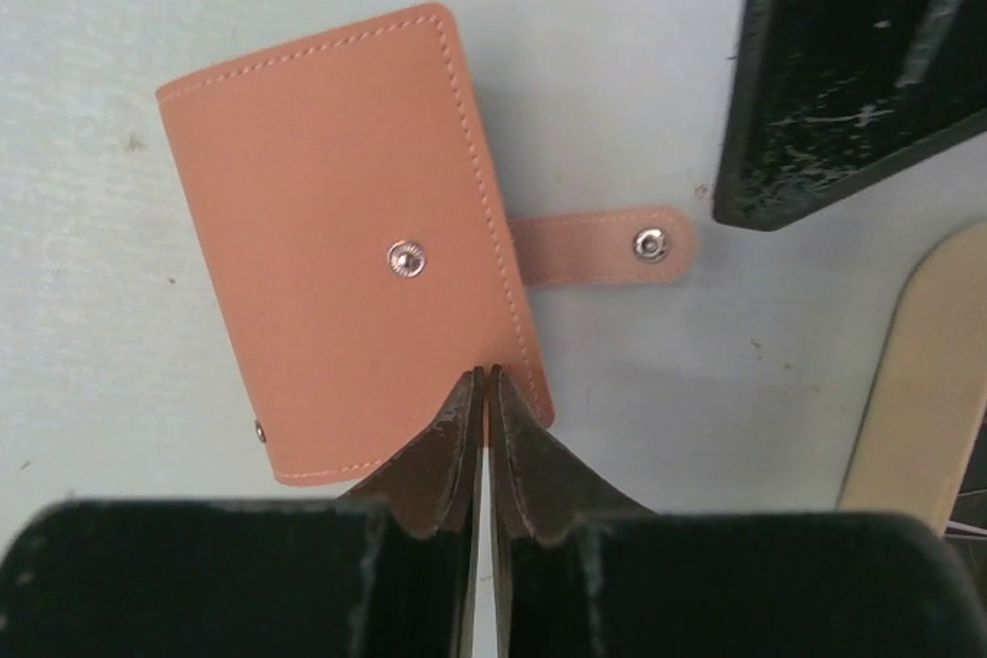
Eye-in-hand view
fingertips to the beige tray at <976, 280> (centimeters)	15.8
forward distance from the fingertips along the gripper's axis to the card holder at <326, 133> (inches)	1.4
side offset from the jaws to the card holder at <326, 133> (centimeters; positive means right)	-3.4
